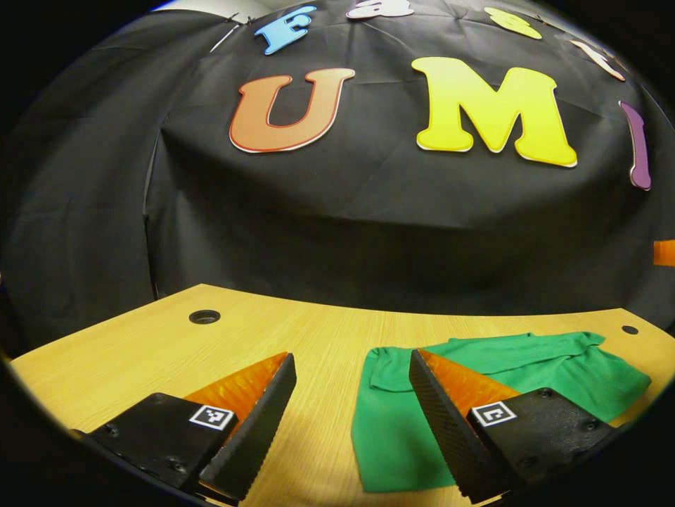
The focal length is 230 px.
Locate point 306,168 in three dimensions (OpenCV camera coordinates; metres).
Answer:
(-0.062, -0.188, 0.411)

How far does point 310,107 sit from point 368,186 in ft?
0.800

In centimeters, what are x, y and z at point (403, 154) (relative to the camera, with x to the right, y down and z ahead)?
(12.0, -21.3, 37.5)

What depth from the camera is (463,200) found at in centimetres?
36.1

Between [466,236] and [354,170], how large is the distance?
25.7 centimetres

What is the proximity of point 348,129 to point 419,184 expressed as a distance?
0.607 ft

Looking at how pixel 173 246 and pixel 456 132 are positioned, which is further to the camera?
pixel 173 246

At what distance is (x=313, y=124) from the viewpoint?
1.282ft

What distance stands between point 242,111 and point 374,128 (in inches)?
12.79

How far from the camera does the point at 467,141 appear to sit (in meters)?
0.345

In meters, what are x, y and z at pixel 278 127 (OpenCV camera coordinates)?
(-0.132, -0.308, 0.404)

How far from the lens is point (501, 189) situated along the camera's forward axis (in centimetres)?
33.7

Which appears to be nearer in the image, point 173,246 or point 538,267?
point 538,267

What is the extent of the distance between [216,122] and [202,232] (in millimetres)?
315

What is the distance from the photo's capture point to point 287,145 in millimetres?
408

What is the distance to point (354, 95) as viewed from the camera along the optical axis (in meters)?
0.366

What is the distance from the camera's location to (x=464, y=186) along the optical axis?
357 mm

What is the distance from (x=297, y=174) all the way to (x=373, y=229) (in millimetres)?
191

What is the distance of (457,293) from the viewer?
1.324 ft

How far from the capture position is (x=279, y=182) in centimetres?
42.4
